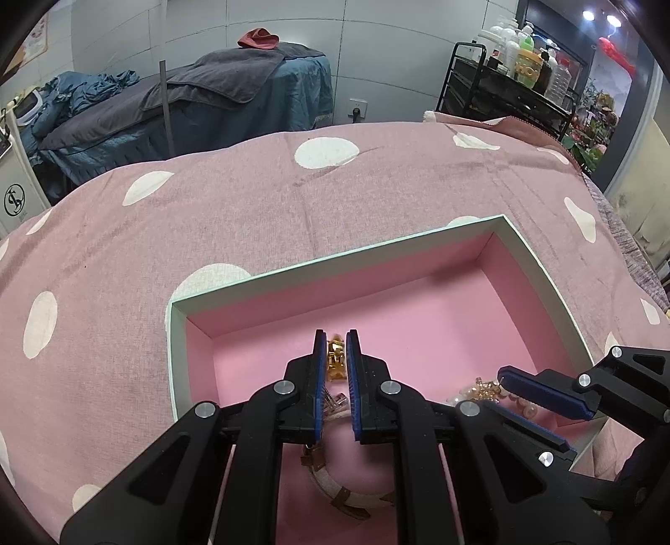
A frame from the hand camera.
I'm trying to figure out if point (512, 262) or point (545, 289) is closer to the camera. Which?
point (545, 289)
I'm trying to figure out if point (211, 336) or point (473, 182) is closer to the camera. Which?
point (211, 336)
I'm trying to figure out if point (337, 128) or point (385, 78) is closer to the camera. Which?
point (337, 128)
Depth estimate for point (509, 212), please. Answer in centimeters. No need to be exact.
~20 centimeters
